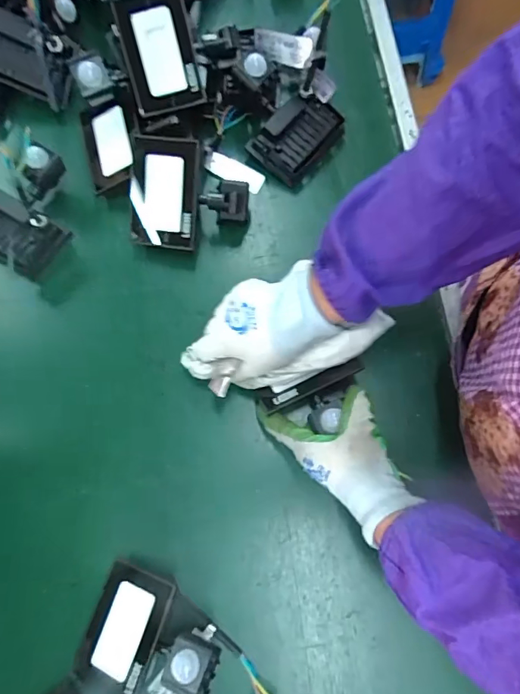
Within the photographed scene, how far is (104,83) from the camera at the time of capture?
0.533 meters

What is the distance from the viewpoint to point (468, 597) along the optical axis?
278 millimetres

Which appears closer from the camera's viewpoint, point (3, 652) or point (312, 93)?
point (3, 652)

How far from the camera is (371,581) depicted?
423 mm

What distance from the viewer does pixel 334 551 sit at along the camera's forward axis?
17.00 inches

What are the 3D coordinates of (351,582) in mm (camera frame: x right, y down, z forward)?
(91, 235, 422)

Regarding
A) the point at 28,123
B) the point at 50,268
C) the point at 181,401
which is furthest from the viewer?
the point at 28,123

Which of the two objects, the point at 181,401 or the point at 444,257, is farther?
the point at 181,401

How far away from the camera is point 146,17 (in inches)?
20.33

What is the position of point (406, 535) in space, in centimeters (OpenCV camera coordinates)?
(10.5, 13.7, 31.0)

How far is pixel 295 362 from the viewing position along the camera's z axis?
0.441m

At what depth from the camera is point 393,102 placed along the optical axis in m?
0.616

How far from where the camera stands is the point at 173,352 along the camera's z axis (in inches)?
19.74

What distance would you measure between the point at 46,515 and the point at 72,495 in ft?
0.113

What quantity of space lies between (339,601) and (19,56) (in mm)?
717

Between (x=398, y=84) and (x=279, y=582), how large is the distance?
2.007 feet

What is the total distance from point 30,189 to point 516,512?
598 mm

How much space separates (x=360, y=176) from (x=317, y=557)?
18.34 inches

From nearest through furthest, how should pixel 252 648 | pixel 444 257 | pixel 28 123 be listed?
pixel 444 257, pixel 252 648, pixel 28 123

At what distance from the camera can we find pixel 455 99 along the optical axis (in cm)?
30.9

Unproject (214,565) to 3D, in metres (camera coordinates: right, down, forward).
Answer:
(-0.045, 0.219, 0.425)

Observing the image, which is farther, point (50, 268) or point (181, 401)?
point (50, 268)

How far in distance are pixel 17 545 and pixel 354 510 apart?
1.142ft
